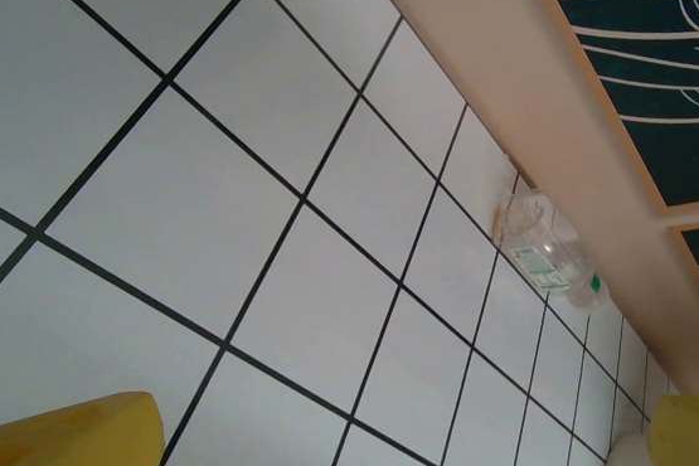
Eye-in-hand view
The straight-line distance between the gripper tips and the plastic bottle at pixel x=533, y=233 is 0.370m.
